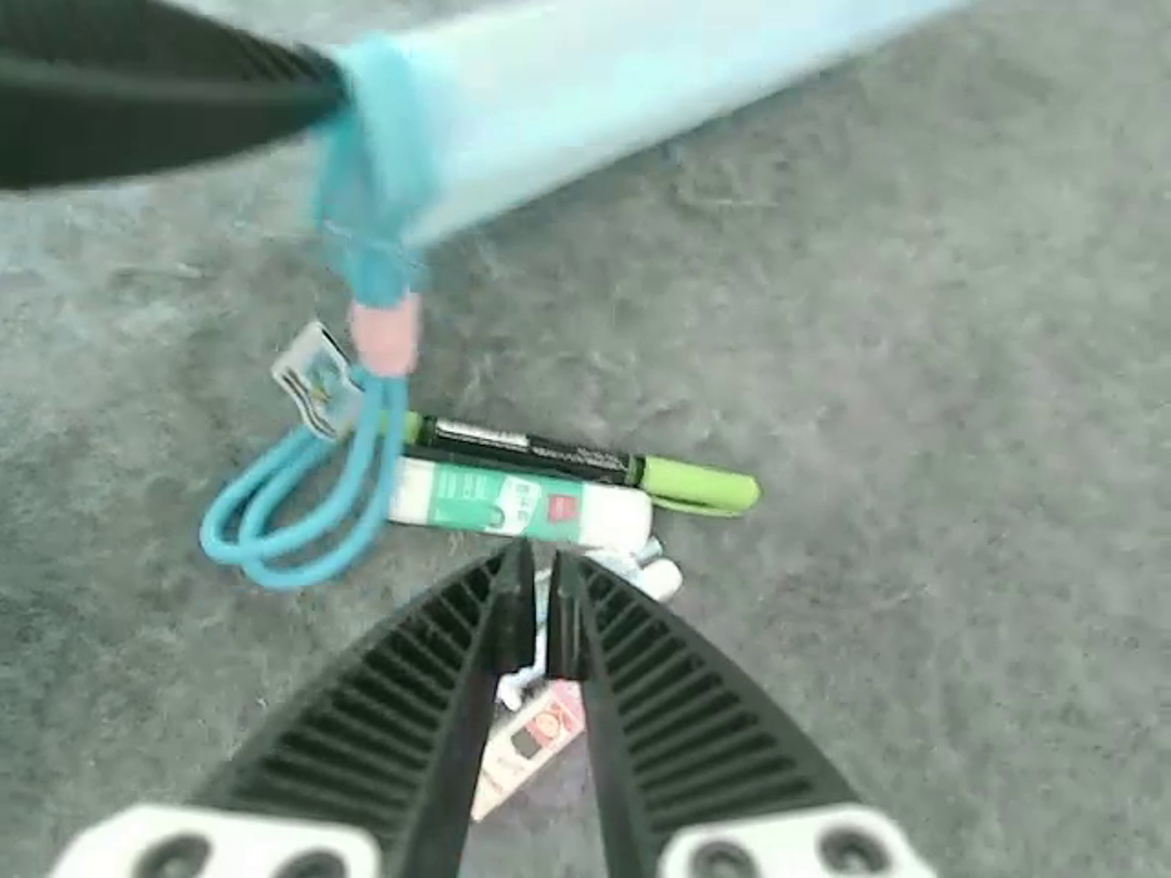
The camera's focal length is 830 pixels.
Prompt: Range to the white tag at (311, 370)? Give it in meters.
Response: 0.266 m

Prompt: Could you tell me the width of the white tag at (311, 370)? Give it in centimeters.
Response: 2.1 cm

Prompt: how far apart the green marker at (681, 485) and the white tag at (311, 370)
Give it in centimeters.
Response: 12.6 cm

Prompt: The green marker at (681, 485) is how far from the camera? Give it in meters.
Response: 0.277 m

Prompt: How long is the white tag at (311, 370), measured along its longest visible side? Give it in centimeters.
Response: 3.2 cm

